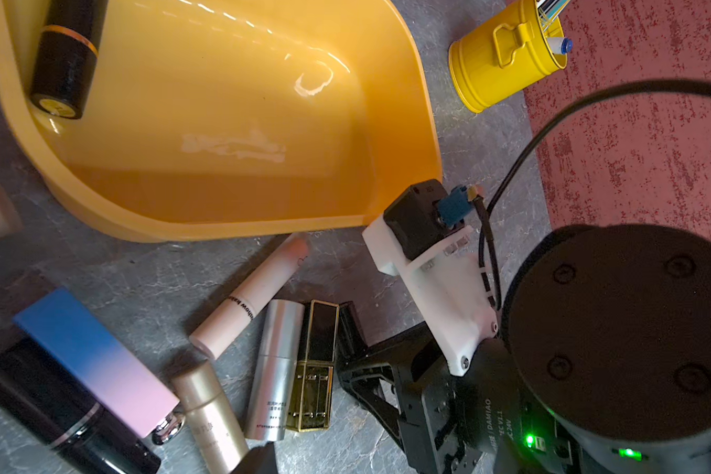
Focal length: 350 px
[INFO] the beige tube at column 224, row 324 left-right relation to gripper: Left
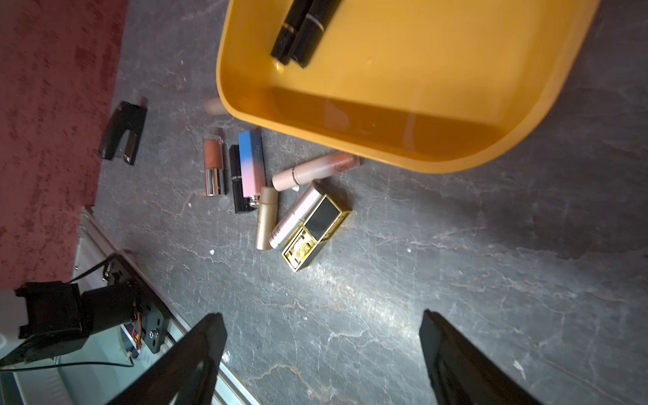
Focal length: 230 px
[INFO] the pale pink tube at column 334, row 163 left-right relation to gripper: Right
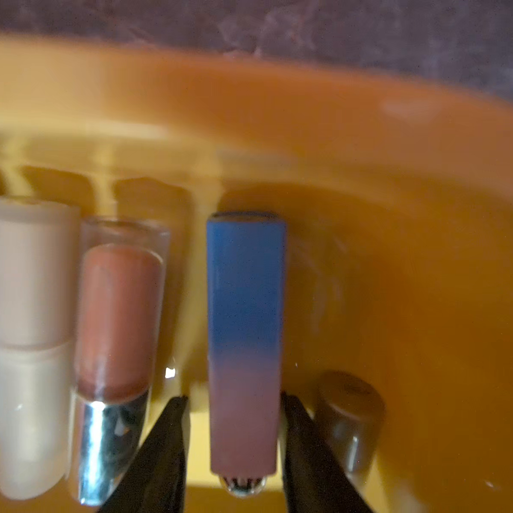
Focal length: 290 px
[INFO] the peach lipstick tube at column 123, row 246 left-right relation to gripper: Left
